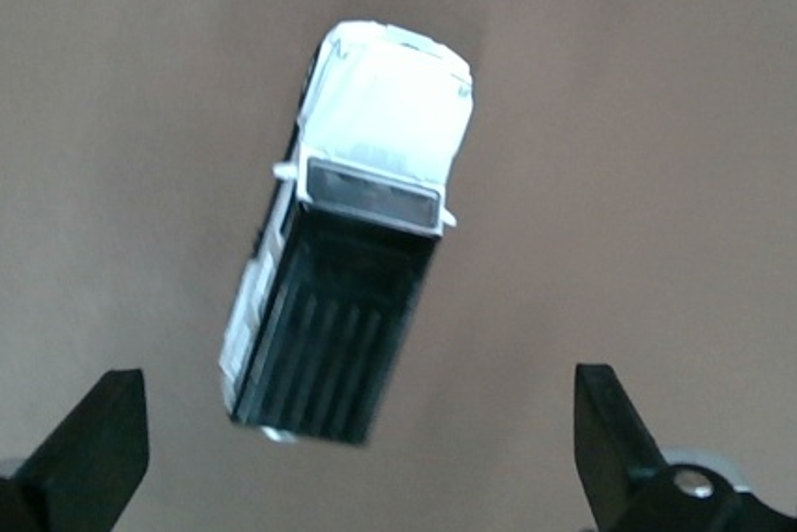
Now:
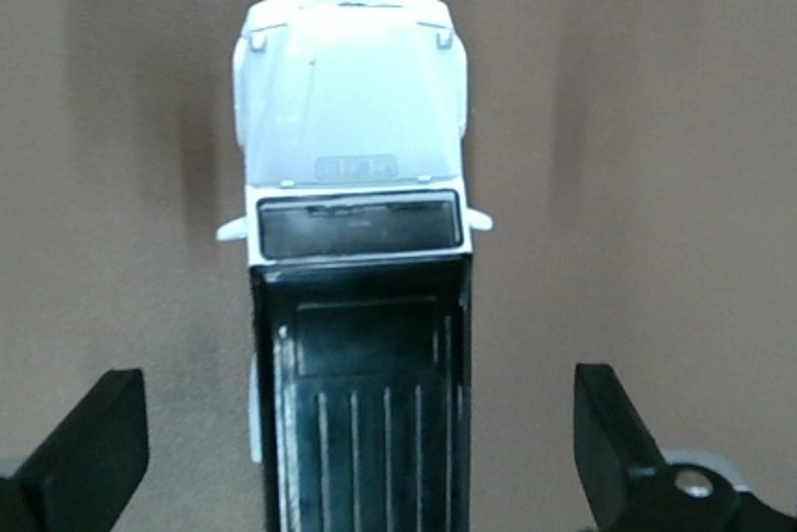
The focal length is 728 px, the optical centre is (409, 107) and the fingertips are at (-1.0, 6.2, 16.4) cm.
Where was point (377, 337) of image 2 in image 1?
[362, 270]
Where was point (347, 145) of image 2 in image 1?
[377, 140]
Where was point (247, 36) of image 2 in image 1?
[335, 42]
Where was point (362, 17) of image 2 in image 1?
[414, 58]
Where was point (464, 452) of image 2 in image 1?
[392, 371]
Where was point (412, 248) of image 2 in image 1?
[402, 220]
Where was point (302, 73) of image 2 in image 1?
[364, 83]
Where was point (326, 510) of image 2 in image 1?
[289, 382]
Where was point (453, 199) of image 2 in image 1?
[436, 198]
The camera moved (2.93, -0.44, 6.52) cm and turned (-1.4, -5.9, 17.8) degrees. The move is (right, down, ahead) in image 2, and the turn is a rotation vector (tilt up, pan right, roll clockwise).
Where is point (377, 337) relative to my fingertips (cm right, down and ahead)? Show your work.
Match in image 1: (362, 270)
Lens distortion: small
Corrected for the turn = (362, 270) rotated by (1.4, 5.9, -17.8) degrees = (485, 247)
Disparity in x = 485 - 377 = 108 px
Pixels from centre = 485 - 409 = 76 px
Depth = (focal length * move right - pixels from centre * move ahead) / disparity = (728 * 2.93 - 76 * 6.52) / 108 = (2133.04 - 495.52) / 108 = 1637.52 / 108 = 15.2 cm
Right of the camera = (x - centre x) * depth / focal length = (377 - 409) * 15.2 / 728 = -0.7 cm
Down from the camera = (y - centre y) * depth / focal length = (337 - 107) * 15.2 / 728 = 4.8 cm
Offset = (right, down, depth) - fingertips = (-0.7, 4.8, 15.2) - (-1.0, 6.2, 16.4) = (0.3, -1.4, -1.2) cm
Would closing now pinch that exact spot? maybe
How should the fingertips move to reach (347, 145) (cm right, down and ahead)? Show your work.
Match in image 1: (377, 140)
Lens distortion: small
Corrected for the turn = (377, 140) rotated by (1.4, 5.9, -17.8) degrees = (460, 119)
Disparity in x = 460 - 347 = 113 px
Pixels from centre = 460 - 409 = 51 px
Depth = (focal length * move right - pixels from centre * move ahead) / disparity = (728 * 2.93 - 51 * 6.52) / 113 = (2133.04 - 332.52) / 113 = 1800.52 / 113 = 15.9 cm
Right of the camera = (x - centre x) * depth / focal length = (347 - 409) * 15.9 / 728 = -1.4 cm
Down from the camera = (y - centre y) * depth / focal length = (145 - 107) * 15.9 / 728 = 0.8 cm
Offset = (right, down, depth) - fingertips = (-1.4, 0.8, 15.9) - (-1.0, 6.2, 16.4) = (-0.4, -5.4, -0.5) cm
Would closing now pinch that exact spot? no
